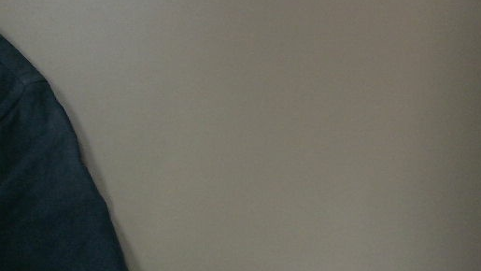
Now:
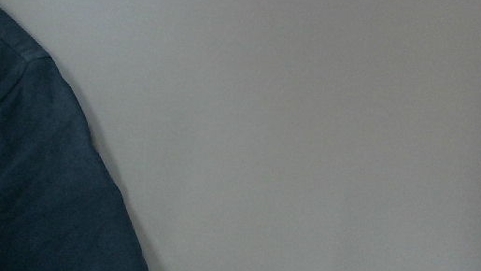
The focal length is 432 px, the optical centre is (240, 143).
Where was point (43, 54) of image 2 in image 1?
[39, 78]
